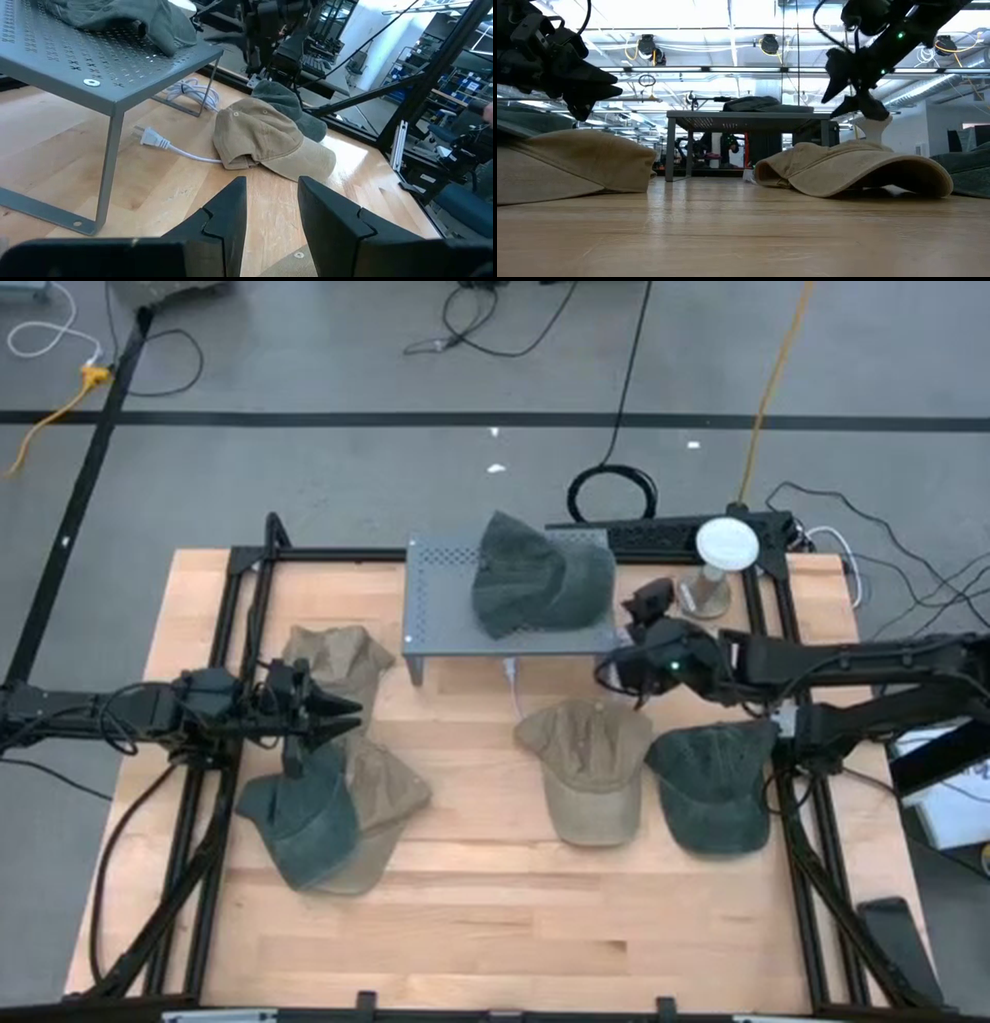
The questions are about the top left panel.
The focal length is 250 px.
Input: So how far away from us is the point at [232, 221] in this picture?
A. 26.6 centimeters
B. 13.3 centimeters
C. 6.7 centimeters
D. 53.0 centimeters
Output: C.
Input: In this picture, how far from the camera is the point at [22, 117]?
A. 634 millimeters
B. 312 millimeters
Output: B.
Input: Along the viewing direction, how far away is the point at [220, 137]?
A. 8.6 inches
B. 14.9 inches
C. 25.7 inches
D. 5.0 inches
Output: B.
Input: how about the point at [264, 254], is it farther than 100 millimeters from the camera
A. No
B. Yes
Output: B.
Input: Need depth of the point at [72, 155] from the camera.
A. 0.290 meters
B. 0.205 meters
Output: A.
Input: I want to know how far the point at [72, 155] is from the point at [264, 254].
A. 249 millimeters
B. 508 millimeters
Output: A.
